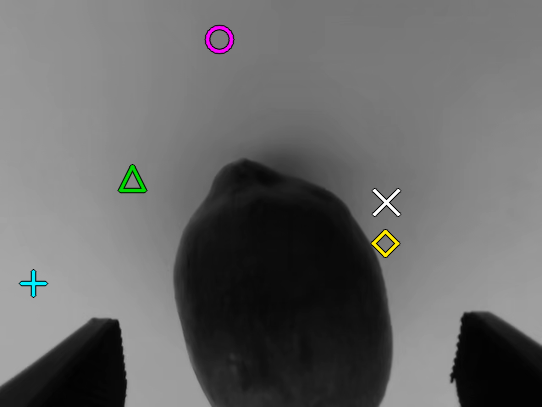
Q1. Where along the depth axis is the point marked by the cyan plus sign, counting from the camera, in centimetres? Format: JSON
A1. {"estimate_cm": 16.1}

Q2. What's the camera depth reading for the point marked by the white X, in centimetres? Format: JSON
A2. {"estimate_cm": 16.0}

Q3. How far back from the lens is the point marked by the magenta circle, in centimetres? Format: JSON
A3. {"estimate_cm": 14.8}

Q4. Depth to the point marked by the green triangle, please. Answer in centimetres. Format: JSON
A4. {"estimate_cm": 15.6}

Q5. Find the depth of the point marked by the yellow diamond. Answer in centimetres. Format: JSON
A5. {"estimate_cm": 16.3}

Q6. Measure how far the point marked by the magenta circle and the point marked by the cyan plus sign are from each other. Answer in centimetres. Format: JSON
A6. {"estimate_cm": 9.4}

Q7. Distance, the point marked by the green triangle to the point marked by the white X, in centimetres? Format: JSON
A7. {"estimate_cm": 7.8}

